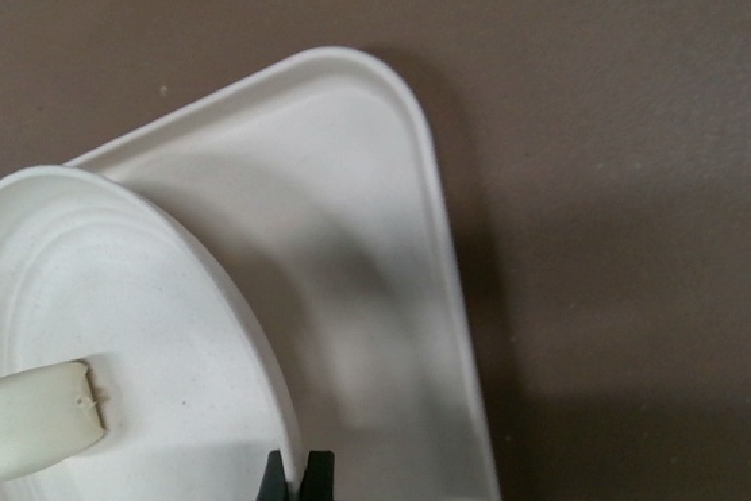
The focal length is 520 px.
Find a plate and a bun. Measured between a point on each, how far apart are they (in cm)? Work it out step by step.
Plate: at (103, 288), depth ≈ 21.4 cm
Bun: at (22, 423), depth ≈ 20.6 cm
Gap across the image ≈ 6.1 cm
Depth gap = 21.4 - 20.6 = 0.8 cm
Distance = sqrt(gap across the image^2 + depth gap^2) = sqrt(6.1^2 + 0.8^2) = 6.2 cm
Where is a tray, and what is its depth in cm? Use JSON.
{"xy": [359, 207], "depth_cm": 16.1}
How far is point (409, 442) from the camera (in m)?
0.16
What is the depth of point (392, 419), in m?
0.17
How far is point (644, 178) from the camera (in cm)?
12.6
